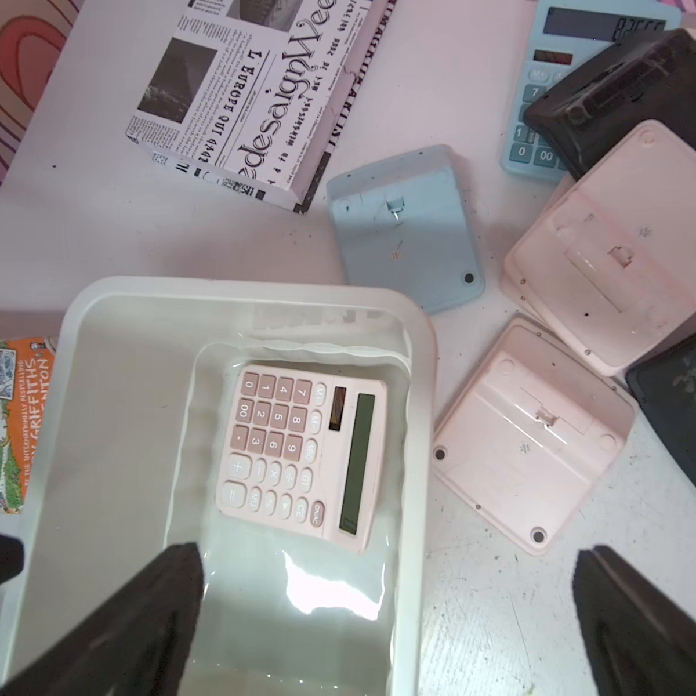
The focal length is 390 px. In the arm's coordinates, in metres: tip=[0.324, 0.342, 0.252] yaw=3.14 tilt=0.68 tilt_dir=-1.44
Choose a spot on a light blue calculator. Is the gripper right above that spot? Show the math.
Light blue calculator: at (578, 27)
Going straight down, the gripper lands at: (418, 504)
Error right in the image ~ 0.139 m
Error up in the image ~ 0.362 m
Image right, in the arm's axes = (cos(yaw), sin(yaw)) = (cos(3.14), sin(3.14)) = (-1.000, 0.002)
Image up, in the arm's axes = (-sin(yaw), cos(yaw)) = (-0.002, -1.000)
Move = error right * image right + error up * image up = 0.139 * (-1.000, 0.002) + 0.362 * (-0.002, -1.000) = (-0.140, -0.362) m
Goal = tip + move = (0.324, 0.342) + (-0.140, -0.362) = (0.184, -0.020) m
Distance to move = sqrt((-0.140)**2 + (-0.362)**2) = 0.388 m
Lined up (within 0.02 m)? 0.388 >= 0.02, so no
